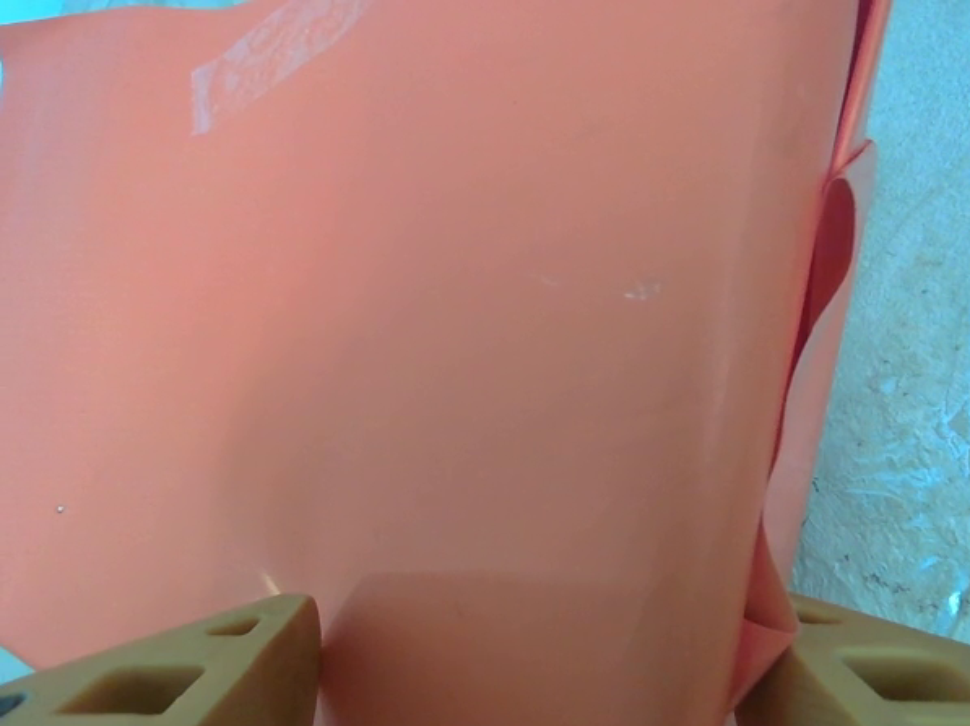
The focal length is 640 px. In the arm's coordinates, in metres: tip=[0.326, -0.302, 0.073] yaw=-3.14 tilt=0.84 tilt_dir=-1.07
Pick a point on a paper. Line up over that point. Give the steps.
Paper: pixel (520, 359)
Going straight down, the gripper lands at: (518, 616)
Gap right in the image ~ 0.008 m
Gap up in the image ~ 0.035 m
Image right, in the arm's axes = (cos(yaw), sin(yaw)) = (cos(-3.14), sin(-3.14)) = (-1.000, -0.002)
Image up, in the arm's axes = (-sin(yaw), cos(yaw)) = (0.002, -1.000)
Move = gap right * image right + gap up * image up = 0.008 * (-1.000, -0.002) + 0.035 * (0.002, -1.000) = (-0.008, -0.035) m
Goal = tip + move = (0.326, -0.302) + (-0.008, -0.035) = (0.318, -0.337) m
Distance to move = sqrt((-0.008)**2 + (-0.035)**2) = 0.036 m
Lined up before the move (within 0.02 m)? 0.036 >= 0.02, so no
